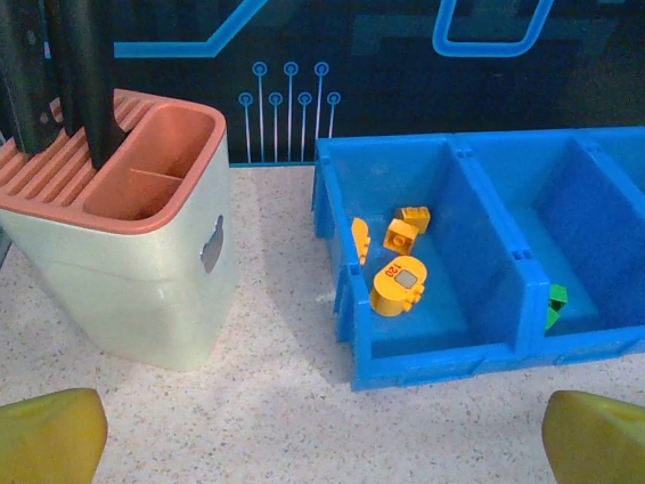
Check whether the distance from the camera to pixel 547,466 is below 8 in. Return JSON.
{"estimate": false}
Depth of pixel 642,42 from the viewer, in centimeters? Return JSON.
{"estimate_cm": 56.2}
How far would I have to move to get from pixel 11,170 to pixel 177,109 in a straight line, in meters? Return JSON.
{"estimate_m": 0.117}
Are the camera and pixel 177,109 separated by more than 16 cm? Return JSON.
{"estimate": true}
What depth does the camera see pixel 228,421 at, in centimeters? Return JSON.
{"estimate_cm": 37.8}
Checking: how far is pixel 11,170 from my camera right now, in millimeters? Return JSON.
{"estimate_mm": 273}
